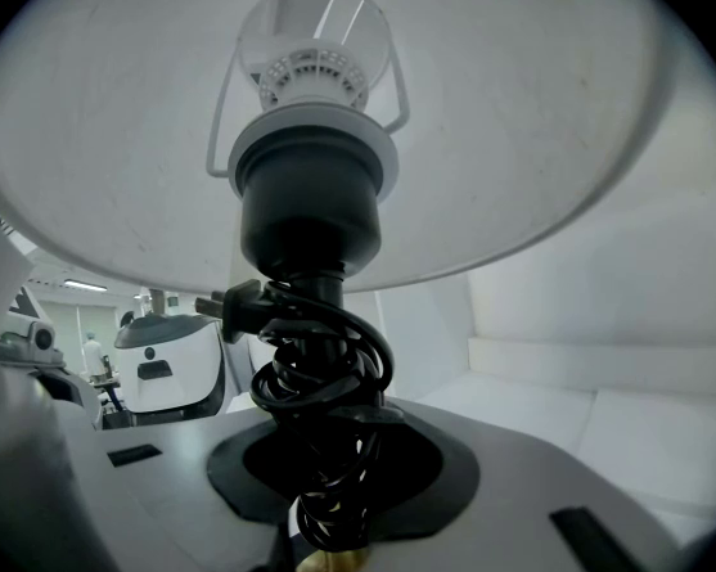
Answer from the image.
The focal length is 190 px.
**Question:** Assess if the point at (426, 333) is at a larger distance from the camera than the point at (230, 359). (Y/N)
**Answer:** N

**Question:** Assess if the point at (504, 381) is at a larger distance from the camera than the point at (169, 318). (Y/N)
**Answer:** N

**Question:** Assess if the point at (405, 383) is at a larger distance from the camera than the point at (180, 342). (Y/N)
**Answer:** N

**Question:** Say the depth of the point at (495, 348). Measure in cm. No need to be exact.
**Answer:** 36 centimetres

